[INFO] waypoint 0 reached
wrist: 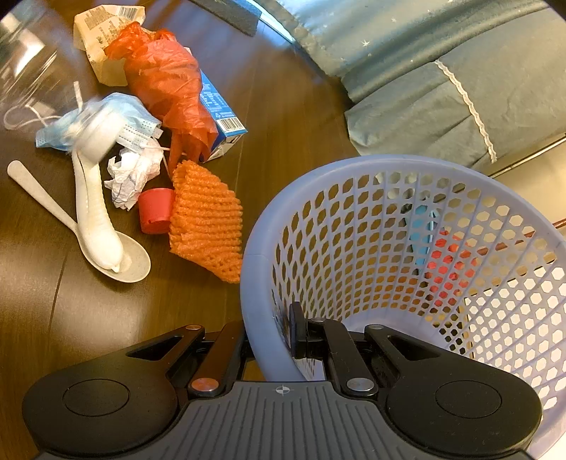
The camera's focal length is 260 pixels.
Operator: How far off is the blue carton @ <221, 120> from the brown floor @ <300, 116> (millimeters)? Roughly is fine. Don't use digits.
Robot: three hundred twenty-four millimetres
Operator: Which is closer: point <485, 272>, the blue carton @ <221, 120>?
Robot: point <485, 272>
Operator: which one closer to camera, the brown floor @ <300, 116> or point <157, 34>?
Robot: point <157, 34>
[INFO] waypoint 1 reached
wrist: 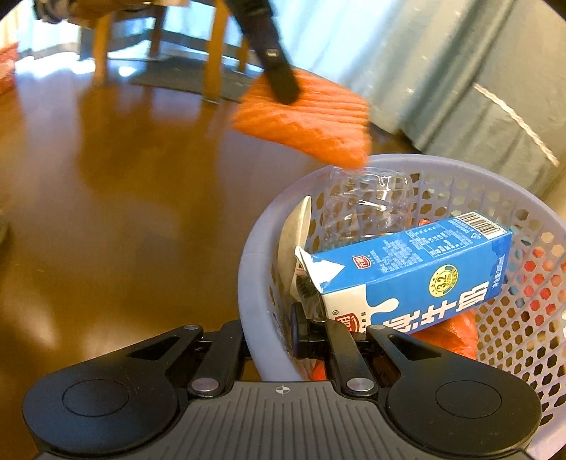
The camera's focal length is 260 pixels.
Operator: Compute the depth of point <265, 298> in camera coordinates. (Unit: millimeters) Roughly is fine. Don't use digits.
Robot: ninety-eight millimetres
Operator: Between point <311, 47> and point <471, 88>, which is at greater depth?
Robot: point <311, 47>
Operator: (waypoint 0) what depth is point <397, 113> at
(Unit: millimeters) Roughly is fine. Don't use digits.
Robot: six hundred sixty-two millimetres
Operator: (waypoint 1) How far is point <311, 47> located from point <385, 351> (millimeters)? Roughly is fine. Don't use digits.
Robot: one thousand eighteen millimetres
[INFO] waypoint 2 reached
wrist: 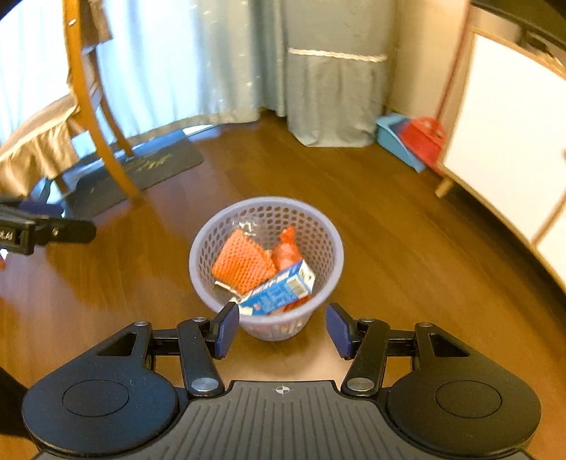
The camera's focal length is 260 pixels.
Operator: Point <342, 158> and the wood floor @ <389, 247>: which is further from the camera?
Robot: point <342, 158>
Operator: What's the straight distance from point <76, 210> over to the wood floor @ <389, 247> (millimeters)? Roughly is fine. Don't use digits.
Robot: one thousand one hundred millimetres
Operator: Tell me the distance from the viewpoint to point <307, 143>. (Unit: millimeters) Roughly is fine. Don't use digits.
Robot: eight hundred fifty-two millimetres
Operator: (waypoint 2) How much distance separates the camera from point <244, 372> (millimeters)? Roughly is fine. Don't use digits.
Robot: four hundred fifty-six millimetres
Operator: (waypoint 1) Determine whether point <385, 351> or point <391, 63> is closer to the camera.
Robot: point <385, 351>
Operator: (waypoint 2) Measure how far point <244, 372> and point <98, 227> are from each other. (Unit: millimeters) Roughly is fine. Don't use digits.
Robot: six hundred eighty millimetres
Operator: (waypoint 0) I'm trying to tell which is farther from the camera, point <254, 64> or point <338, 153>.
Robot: point <338, 153>
